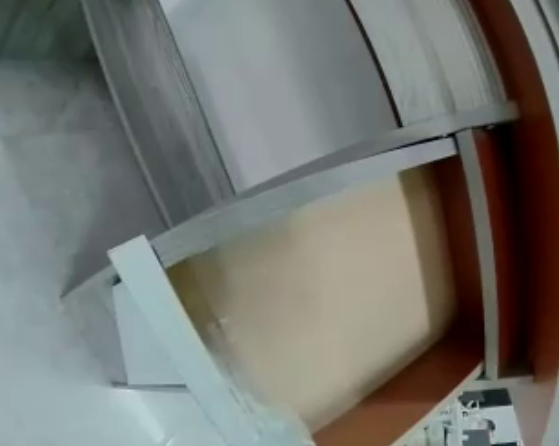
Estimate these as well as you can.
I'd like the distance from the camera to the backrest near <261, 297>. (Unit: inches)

Not in view

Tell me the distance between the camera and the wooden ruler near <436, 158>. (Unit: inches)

No wooden ruler in this image

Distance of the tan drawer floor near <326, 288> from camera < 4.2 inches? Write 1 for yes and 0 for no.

0

